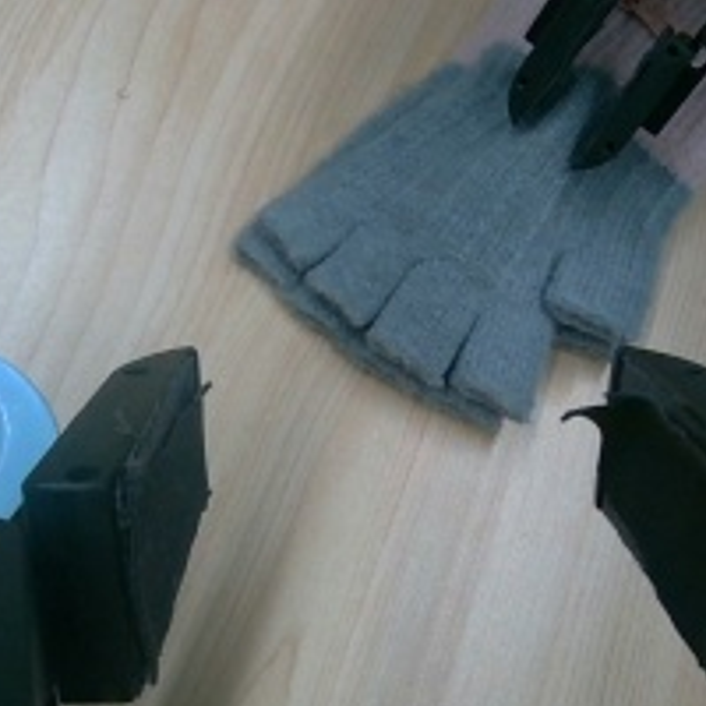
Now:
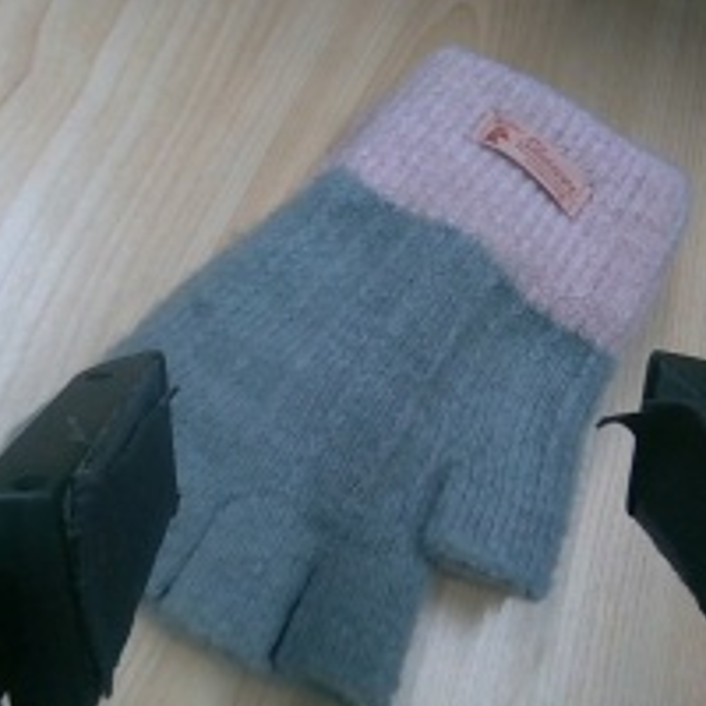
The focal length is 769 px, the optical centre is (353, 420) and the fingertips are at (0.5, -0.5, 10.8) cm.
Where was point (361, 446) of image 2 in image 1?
[516, 229]
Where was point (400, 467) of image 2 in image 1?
[537, 249]
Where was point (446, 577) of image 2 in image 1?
[561, 338]
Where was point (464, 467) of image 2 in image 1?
[575, 253]
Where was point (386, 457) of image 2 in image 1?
[531, 239]
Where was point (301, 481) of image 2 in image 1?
[471, 251]
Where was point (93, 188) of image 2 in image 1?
[289, 47]
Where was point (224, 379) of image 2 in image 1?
[415, 179]
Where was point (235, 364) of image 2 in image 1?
[423, 170]
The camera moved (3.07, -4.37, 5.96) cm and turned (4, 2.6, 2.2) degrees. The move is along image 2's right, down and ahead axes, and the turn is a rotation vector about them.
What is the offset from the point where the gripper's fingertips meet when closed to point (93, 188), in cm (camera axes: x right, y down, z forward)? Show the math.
Same point in image 1: (289, 47)
Lens distortion: small
With the camera's turn undone = (289, 47) rotated by (-4, -2.6, -2.2) degrees = (243, 113)
Parallax in x = 243 − 93 = 150 px
Pixels from centre = 243 − 353 = -110 px
Depth = (focal length × move right − pixels from centre × move ahead) / parallax = (769 × 3.07 − (-110) × 5.96) / 150 = (2360.83 − (-655.6)) / 150 = 3016.43 / 150 = 20.1 cm
Right of the camera = (x − centre x) × depth / focal length = (93 − 353) × 20.1 / 769 = -6.8 cm
Down from the camera = (y − centre y) × depth / focal length = (188 − 420) × 20.1 / 769 = -6.1 cm
From the fingertips = (right, down, depth) − fingertips = (-6.8, -6.1, 20.1) − (0.5, -0.5, 10.8) = (-7.3, -5.6, 9.3) cm
Between the fingers? no
